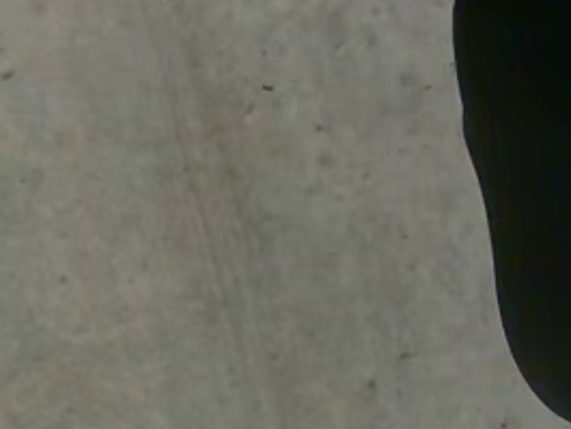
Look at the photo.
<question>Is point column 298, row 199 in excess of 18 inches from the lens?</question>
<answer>yes</answer>
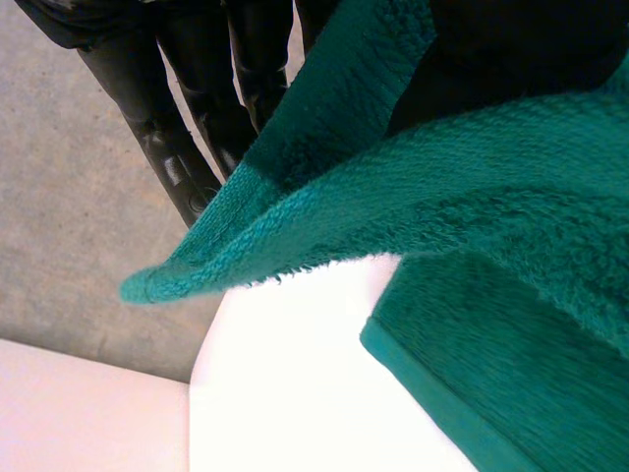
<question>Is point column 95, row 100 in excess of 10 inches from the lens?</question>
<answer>yes</answer>
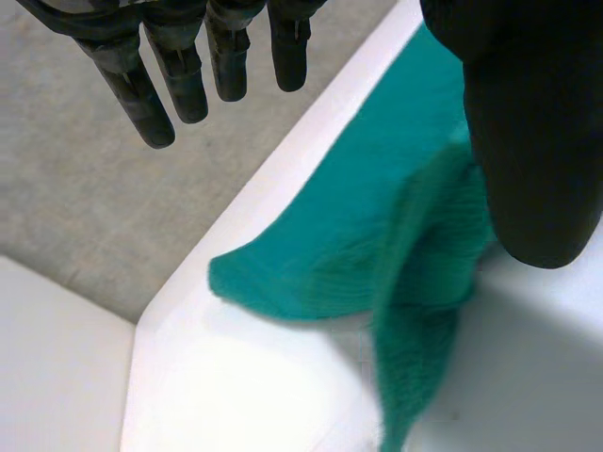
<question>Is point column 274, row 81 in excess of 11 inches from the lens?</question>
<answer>yes</answer>
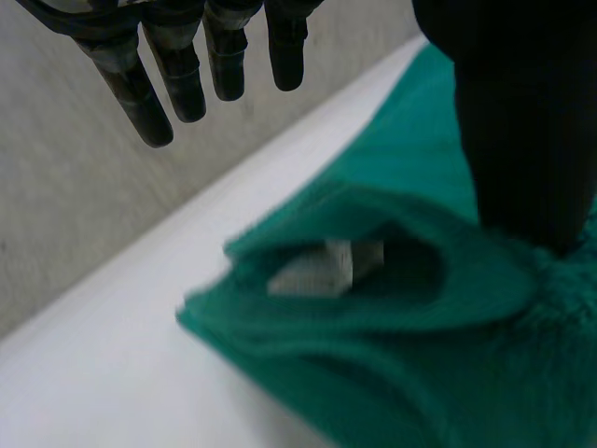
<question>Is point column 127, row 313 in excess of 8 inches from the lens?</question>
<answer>yes</answer>
